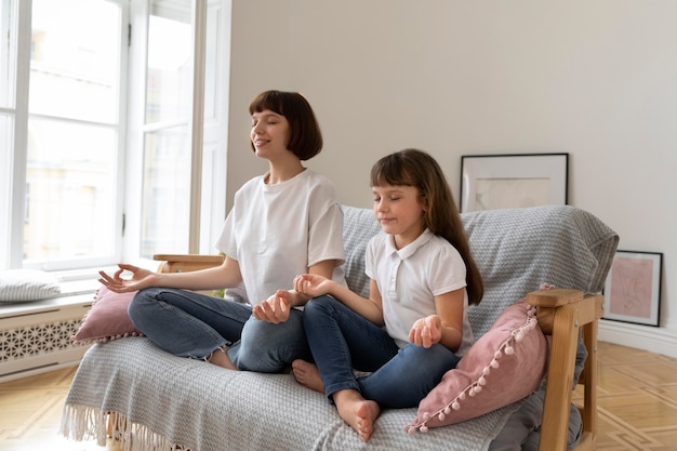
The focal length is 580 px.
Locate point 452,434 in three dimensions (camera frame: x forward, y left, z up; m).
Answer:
(1.09, -0.21, -0.39)

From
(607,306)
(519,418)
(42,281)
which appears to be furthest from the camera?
(607,306)

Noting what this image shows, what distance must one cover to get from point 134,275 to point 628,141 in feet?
8.74

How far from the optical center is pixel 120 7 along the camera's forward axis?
3.47 metres

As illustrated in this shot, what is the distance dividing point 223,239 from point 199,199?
109 cm

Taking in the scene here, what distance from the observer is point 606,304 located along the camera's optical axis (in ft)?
10.7

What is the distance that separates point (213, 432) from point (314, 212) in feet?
2.06

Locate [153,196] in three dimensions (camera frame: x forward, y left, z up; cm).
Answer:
(325, 103, 16)

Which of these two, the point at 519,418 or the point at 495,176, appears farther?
the point at 495,176

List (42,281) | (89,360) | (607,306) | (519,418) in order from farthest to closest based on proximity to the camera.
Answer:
(607,306) → (42,281) → (89,360) → (519,418)

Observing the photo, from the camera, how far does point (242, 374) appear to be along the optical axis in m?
1.39

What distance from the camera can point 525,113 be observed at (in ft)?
11.2

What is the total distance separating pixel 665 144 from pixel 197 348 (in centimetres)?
268

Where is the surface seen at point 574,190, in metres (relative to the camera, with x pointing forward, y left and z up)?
(3.29, -1.33, 0.20)

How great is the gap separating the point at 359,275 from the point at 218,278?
437mm

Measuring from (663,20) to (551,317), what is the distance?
2.56 meters

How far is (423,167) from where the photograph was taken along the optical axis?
1427 mm

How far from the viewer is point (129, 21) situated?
11.6 feet

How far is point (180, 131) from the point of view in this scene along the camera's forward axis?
294cm

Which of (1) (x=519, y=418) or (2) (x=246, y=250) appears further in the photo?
(2) (x=246, y=250)

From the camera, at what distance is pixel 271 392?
4.26 ft

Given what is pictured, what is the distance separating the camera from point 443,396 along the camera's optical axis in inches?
43.6

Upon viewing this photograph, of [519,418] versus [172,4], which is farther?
[172,4]
